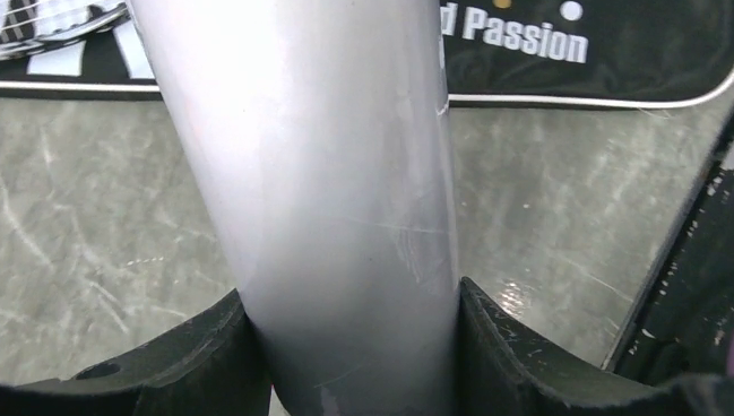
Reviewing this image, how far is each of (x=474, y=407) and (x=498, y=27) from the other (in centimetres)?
21.4

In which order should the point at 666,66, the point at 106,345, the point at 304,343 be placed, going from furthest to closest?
the point at 106,345, the point at 666,66, the point at 304,343

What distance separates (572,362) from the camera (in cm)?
8.4

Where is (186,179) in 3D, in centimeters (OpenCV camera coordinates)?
(-10.2, -1.6, 28.2)

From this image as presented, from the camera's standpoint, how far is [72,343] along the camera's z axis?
281mm

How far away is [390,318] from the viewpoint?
0.337ft

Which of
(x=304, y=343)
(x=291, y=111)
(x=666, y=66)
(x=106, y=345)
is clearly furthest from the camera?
(x=106, y=345)

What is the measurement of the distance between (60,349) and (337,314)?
25.3 cm

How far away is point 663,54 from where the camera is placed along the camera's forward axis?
0.257 meters

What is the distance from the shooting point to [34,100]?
287 mm

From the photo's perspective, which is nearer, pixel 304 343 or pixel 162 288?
pixel 304 343

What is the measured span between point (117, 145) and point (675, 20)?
12.45 inches

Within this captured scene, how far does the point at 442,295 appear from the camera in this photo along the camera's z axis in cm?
11.1

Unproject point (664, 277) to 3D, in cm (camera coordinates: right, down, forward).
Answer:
(17.1, 4.0, 26.9)

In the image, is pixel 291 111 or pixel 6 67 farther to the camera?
pixel 6 67

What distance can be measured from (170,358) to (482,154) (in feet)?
0.737

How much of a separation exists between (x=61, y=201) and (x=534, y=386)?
0.293 m

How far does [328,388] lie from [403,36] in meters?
0.077

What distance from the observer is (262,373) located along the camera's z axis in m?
0.120

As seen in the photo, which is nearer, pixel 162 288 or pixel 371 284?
pixel 371 284

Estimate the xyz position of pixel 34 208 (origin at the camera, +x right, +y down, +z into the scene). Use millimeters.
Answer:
(-188, 1, 284)

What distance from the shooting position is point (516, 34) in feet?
0.859

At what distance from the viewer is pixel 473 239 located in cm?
27.5
